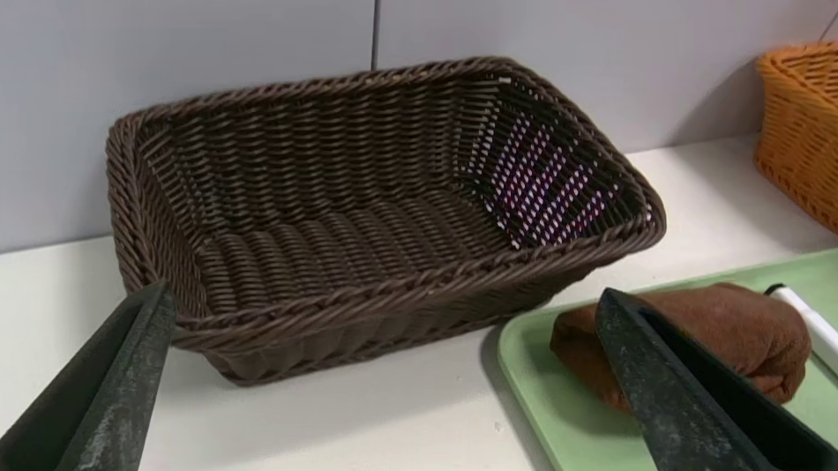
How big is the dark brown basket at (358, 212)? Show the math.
Real size ≈ 29.4 cm
Edges: (119, 262), (626, 160)
Size in the image = √((626 − 119)² + (262 − 160)²) = 517 px
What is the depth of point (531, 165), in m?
0.40
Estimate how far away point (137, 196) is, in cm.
31.4
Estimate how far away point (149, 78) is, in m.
0.36
